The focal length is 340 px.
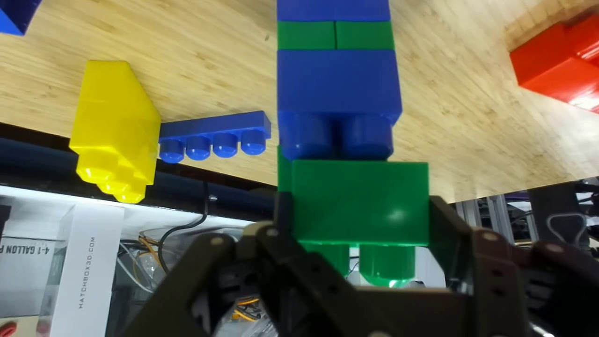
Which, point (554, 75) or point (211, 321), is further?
point (554, 75)

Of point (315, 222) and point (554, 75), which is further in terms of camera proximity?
point (554, 75)

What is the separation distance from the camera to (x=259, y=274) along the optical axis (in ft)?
0.383

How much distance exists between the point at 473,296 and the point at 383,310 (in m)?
0.022

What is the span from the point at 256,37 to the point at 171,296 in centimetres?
21.1

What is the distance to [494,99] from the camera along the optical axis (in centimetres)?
34.4

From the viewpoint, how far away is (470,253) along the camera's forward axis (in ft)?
0.364

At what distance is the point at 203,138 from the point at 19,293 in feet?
2.955

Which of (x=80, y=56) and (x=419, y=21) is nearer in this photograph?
(x=419, y=21)

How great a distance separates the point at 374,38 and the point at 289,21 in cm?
4.7

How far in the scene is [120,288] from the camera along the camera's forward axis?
0.928 m

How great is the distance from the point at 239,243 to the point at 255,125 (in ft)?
0.782

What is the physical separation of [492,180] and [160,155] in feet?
1.750

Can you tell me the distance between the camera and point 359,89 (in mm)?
175

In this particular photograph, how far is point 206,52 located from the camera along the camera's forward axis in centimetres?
26.7

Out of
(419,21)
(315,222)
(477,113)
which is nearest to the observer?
(315,222)

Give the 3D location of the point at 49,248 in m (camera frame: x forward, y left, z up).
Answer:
(0.955, 0.693, -0.220)

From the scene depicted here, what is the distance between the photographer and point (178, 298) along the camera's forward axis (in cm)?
8.7

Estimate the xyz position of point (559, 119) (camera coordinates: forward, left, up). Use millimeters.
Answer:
(386, -292, 56)

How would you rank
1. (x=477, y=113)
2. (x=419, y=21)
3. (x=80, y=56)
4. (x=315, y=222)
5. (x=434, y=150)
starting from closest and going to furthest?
(x=315, y=222) → (x=419, y=21) → (x=80, y=56) → (x=477, y=113) → (x=434, y=150)

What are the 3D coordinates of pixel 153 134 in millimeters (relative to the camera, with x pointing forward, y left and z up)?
(336, 143, 34)

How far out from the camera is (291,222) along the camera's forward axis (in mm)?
135

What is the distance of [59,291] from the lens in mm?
487
